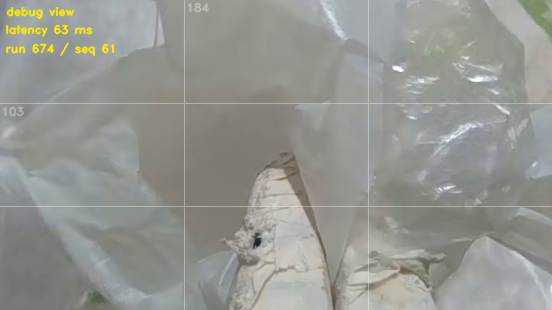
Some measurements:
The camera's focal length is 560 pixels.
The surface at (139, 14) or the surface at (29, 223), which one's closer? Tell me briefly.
Pretty sure it's the surface at (29, 223).
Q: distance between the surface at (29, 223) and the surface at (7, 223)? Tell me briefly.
1.4 in
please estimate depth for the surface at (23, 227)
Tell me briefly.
About 32.2 in.
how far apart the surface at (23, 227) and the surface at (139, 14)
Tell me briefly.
Approximately 17.0 in.
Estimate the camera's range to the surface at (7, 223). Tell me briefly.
Roughly 32.4 in.
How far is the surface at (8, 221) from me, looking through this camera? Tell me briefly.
It's 32.5 in away.
